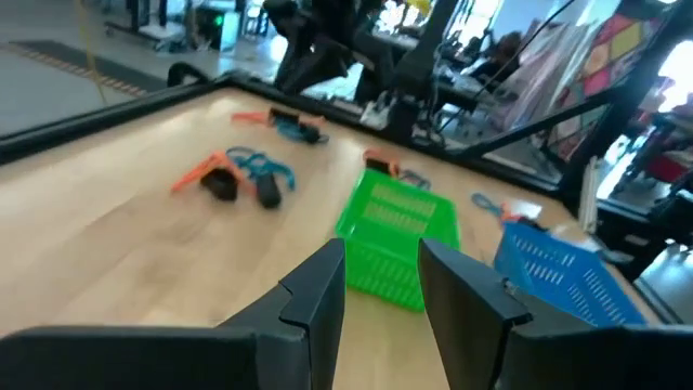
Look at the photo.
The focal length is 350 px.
Estimate how far from the lens pixel x=474, y=205 is.
A. 263 mm B. 1213 mm C. 565 mm
C
hey which is further back, pixel x=389, y=323 or pixel x=240, y=203
A. pixel x=389, y=323 B. pixel x=240, y=203
B
Which has the lower depth value, pixel x=46, y=63 or pixel x=339, y=107?
A. pixel x=46, y=63 B. pixel x=339, y=107
B
